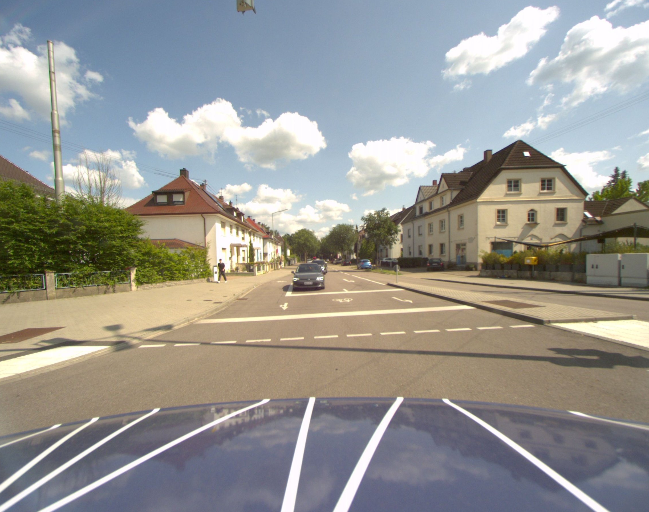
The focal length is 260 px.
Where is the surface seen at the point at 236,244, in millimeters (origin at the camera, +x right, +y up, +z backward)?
(-10398, 1265, -29893)

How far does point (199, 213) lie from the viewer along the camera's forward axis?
80.5 feet

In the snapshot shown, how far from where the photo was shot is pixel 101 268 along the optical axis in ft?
40.4

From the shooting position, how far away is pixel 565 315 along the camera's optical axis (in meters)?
6.58

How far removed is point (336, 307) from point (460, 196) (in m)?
28.0

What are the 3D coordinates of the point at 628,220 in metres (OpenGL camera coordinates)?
(27.50, 3.15, -25.16)

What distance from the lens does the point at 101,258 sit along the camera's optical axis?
480 inches

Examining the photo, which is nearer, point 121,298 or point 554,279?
point 121,298

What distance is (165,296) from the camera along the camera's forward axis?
40.1ft

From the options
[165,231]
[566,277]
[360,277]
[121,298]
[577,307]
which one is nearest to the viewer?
[577,307]

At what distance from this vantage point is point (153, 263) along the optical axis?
14.4m

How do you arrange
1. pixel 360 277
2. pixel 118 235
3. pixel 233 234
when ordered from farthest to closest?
pixel 233 234, pixel 360 277, pixel 118 235

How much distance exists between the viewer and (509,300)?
950cm

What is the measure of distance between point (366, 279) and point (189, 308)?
45.4 ft

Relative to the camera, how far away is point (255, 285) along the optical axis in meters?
17.5

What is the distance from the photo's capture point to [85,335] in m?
6.03

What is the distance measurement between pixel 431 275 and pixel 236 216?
26.4 metres

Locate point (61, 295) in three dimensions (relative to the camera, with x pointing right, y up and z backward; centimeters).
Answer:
(-1162, -174, -1081)

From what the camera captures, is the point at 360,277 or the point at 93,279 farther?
the point at 360,277

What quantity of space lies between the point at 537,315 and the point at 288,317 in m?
6.55

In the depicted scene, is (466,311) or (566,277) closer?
(466,311)

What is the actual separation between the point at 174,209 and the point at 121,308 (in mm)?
18591

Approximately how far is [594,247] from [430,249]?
15798 millimetres
